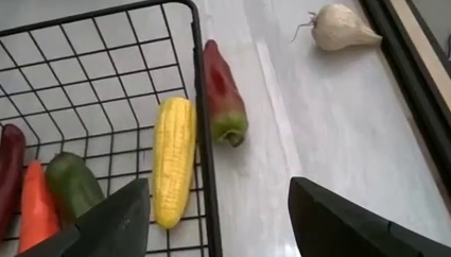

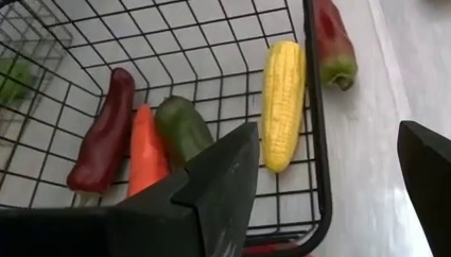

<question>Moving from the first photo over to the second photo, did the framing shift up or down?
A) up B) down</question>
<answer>B</answer>
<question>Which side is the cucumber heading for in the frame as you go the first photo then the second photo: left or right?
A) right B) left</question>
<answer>A</answer>
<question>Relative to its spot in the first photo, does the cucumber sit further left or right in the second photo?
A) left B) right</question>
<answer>B</answer>
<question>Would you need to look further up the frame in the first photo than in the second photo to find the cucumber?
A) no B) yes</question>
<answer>A</answer>
